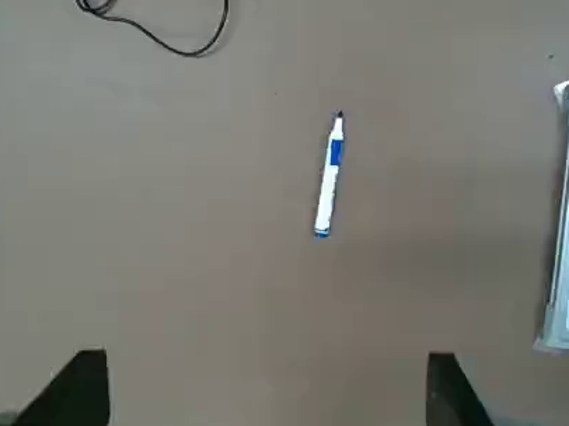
Q: From the wrist camera's point of view, how high or low is the marker seen at column 335, row 138 relative to the gripper's aim in meters? Count down as positive.
A: -0.045
Q: How far forward until the jaws are level with the marker seen at column 335, row 138 in meters?
A: 0.445
Q: Is the gripper to the left of the marker seen at column 335, row 138 in the image?
A: Yes.
